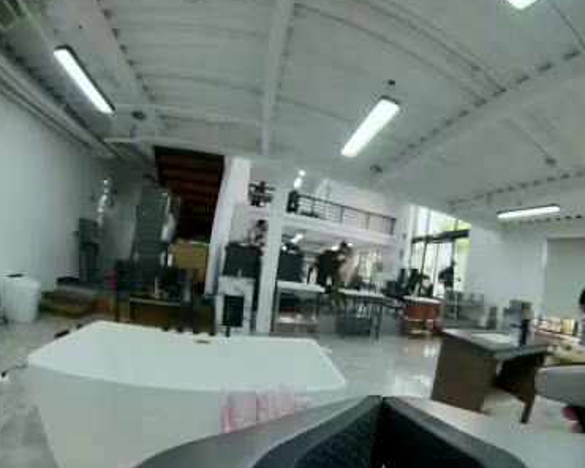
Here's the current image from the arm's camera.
> Looking at this photo, what's the depth of the cloth at (x=260, y=407), in metres? Tell me briefly.
I'd estimate 0.82 m.
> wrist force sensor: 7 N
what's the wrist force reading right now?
7 N
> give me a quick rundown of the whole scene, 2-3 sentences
It's a big open indoor space with a high ceiling, strip lights and an upper level with a railing. A freestanding bathtub sits in the foreground, with tables, counters and assorted equipment spread out behind it. A few people are standing around in the background.
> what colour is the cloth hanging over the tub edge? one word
Pink
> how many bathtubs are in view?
Just one
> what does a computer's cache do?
It keeps frequently used data close at hand so it can be fetched faster.
> Give me the range from the camera to the surface at (x=471, y=380). Give it in metres. Tell me briefly.
Roughly 1.01 m.
